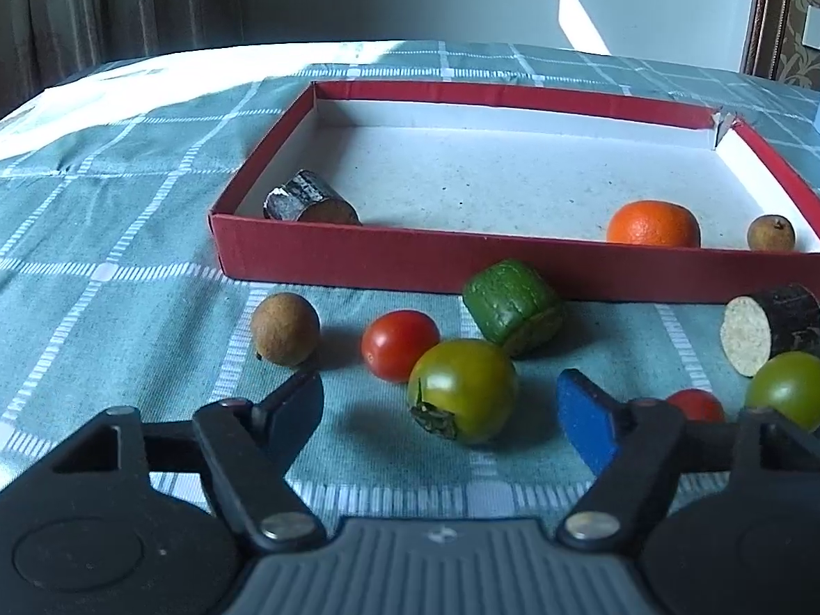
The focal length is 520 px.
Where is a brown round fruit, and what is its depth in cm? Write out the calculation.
Position in the image: (283, 324)
Opposite edges: (285, 292), (285, 365)
Size in pixels = 365 - 292 = 73 px
Real size ~ 2.5 cm
Depth = focal length * real size / size in pixels = 520 * 2.5 / 73 = 17.8 cm
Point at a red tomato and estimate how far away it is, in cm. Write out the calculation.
Position in the image: (399, 336)
Opposite edges: (372, 372), (420, 313)
Size in pixels = sqrt((420 - 372)**2 + (372 - 313)**2) = 76 px
Real size ~ 2.6 cm
Depth = focal length * real size / size in pixels = 520 * 2.6 / 76 = 17.8 cm
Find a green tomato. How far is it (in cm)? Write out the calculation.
Position in the image: (461, 389)
Opposite edges: (411, 373), (514, 403)
Size in pixels = sqrt((514 - 411)**2 + (403 - 373)**2) = 107 px
Real size ~ 3.2 cm
Depth = focal length * real size / size in pixels = 520 * 3.2 / 107 = 15.6 cm
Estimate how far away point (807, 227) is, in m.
0.247
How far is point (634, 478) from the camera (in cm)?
7.0
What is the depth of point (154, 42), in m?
0.860
